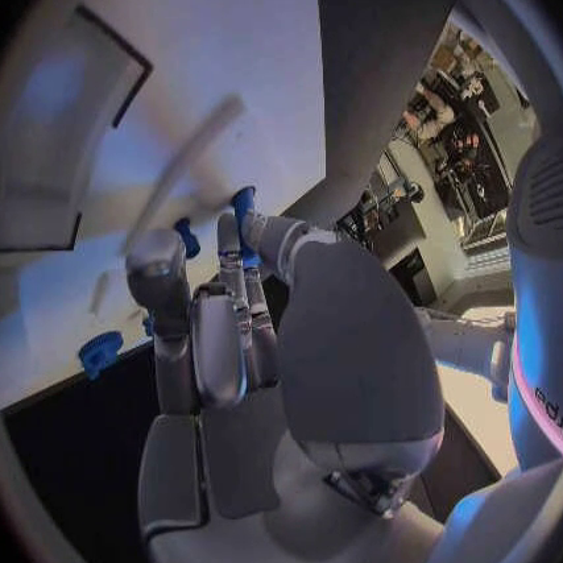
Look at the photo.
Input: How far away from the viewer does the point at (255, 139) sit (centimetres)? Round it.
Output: About 9 cm.
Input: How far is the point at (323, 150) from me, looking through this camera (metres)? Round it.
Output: About 0.15 m.
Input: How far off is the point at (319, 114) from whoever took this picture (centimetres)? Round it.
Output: About 10 cm.
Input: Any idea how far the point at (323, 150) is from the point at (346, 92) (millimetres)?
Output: About 54 mm.
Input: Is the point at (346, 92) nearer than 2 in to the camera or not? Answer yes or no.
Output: No.
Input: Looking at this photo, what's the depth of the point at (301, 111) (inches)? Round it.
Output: About 3 in.
